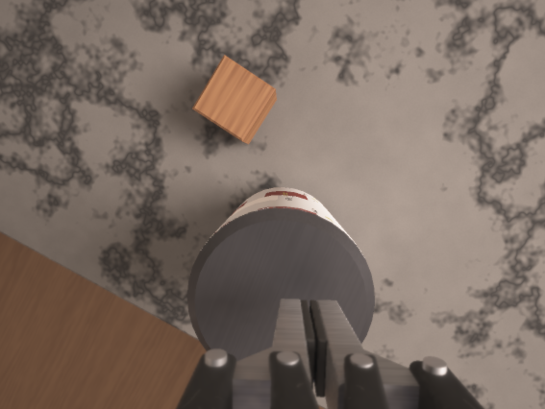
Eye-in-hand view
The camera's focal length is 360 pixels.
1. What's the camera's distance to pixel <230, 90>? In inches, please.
7.8 inches.
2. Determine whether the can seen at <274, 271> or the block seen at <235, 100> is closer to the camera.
The can.
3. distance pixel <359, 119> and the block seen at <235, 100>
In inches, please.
3.3 inches.
